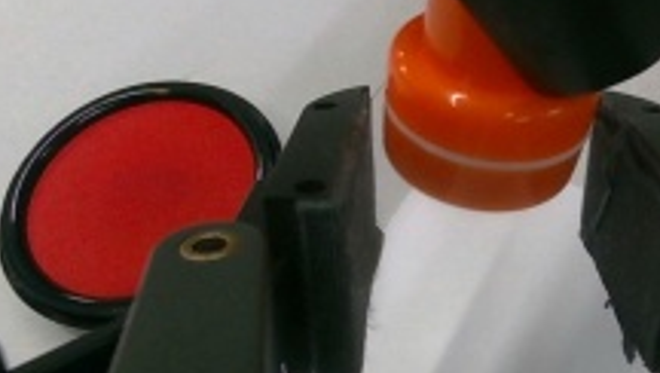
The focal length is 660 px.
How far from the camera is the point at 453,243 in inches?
6.11

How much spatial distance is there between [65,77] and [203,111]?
5.8 cm

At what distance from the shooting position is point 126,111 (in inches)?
7.07

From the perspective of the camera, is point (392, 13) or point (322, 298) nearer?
point (322, 298)

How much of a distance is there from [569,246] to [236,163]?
0.268 feet

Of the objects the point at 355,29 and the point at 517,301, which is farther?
the point at 355,29

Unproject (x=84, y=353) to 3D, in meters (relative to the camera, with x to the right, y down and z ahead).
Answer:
(-0.024, 0.017, 0.069)

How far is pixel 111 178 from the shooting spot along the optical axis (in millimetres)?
169

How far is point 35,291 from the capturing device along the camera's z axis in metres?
0.155

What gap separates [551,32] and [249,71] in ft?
0.449

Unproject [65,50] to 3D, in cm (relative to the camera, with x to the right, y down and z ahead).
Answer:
(-7.9, -4.1, 21.6)

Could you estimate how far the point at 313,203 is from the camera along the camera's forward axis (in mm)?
75

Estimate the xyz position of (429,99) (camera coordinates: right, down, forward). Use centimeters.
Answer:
(1.2, -1.0, 7.9)

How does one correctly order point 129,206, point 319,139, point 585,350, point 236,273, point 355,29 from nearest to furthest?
point 236,273
point 319,139
point 585,350
point 129,206
point 355,29

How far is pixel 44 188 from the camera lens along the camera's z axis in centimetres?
17.1

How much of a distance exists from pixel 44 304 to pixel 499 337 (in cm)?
9.9

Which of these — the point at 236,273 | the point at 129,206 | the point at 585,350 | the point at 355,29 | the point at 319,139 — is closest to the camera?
the point at 236,273

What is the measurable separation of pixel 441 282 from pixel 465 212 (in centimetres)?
2.0

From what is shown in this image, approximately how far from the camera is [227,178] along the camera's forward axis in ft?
0.534

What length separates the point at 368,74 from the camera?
0.189 m

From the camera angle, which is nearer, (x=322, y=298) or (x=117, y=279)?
(x=322, y=298)

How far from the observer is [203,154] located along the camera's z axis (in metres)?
0.168

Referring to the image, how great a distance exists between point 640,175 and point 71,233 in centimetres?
12.9
